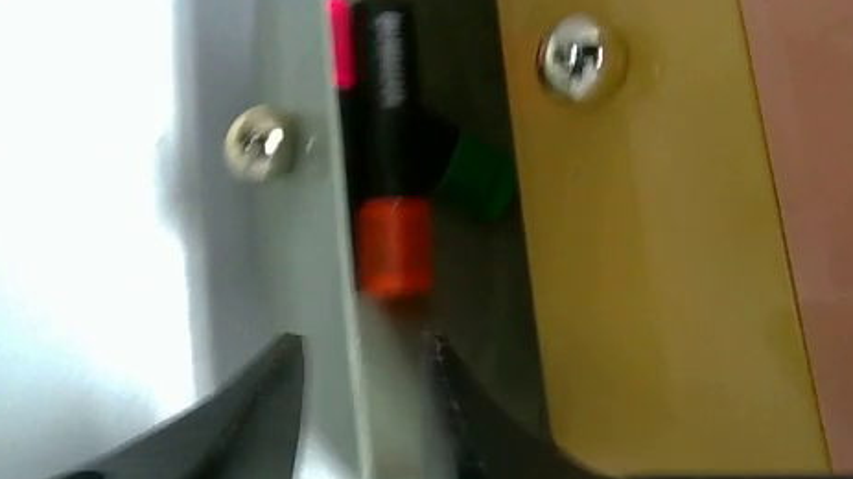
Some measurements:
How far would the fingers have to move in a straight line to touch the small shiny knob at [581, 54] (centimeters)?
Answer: Approx. 9.5 centimeters.
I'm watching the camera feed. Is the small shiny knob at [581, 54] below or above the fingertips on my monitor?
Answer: Above.
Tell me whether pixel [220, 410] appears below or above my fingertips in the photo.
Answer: Below.
